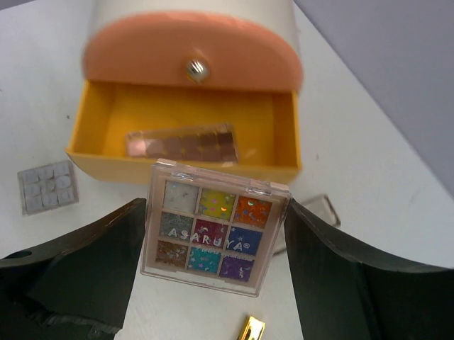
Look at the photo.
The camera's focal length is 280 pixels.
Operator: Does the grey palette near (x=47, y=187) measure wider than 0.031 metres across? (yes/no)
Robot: Yes.
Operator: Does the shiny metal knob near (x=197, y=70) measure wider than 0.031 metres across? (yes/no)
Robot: No.
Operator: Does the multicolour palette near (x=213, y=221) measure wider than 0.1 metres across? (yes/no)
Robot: No.
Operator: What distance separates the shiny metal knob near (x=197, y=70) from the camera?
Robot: ~24.3 centimetres.
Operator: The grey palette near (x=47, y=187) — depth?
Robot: ~39.8 centimetres.
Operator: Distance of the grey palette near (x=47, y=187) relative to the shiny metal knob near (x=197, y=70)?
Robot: ~30.1 centimetres.
